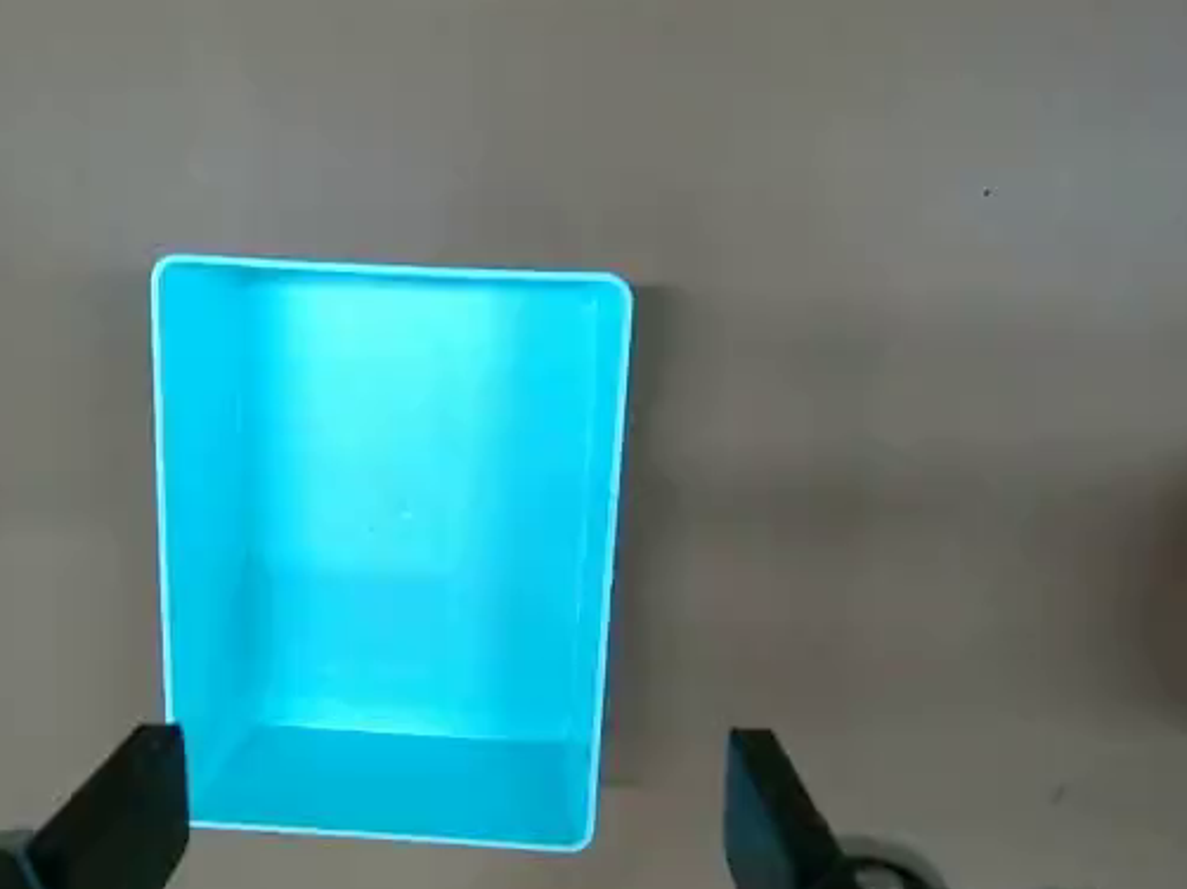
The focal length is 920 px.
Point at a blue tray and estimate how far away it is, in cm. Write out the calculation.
Position in the image: (384, 554)
Opposite edges: (370, 837), (394, 268)
Span in the image = √((394 − 370)² + (837 − 268)²) = 570 px
Actual span ≈ 33.4 cm
Distance = focal length × actual span / span in the image = 920 × 33.4 / 570 = 53.9 cm
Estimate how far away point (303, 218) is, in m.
0.549
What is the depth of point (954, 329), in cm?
54.6
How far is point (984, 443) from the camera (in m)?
0.559
